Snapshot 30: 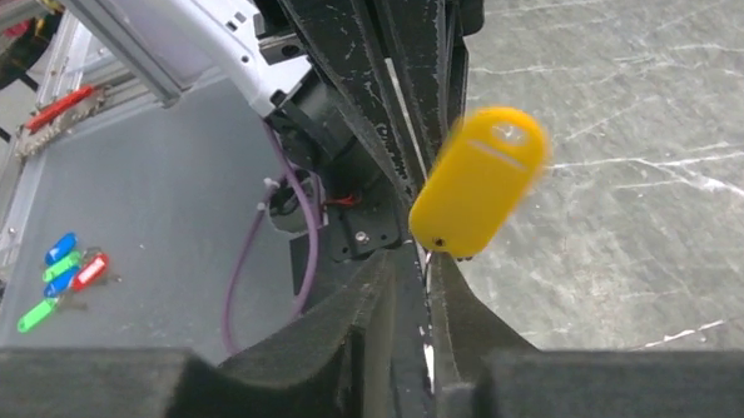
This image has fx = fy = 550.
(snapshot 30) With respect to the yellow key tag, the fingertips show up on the left side of the frame.
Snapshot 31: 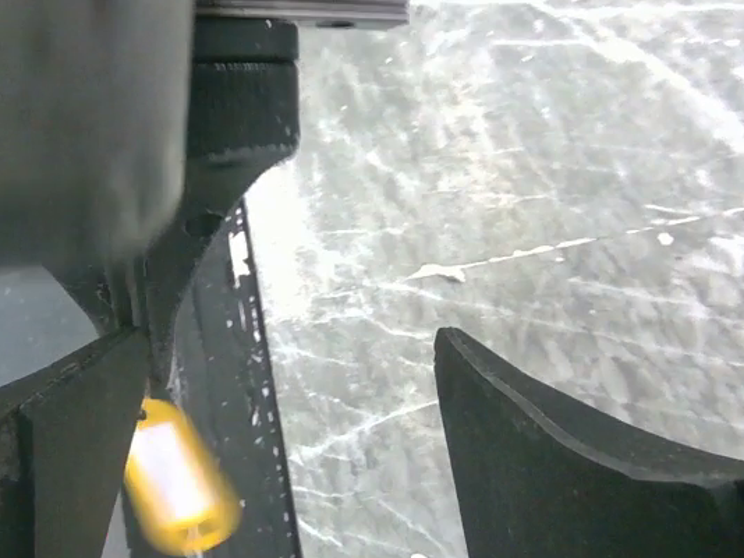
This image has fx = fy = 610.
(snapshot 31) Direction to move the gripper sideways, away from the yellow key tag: right.
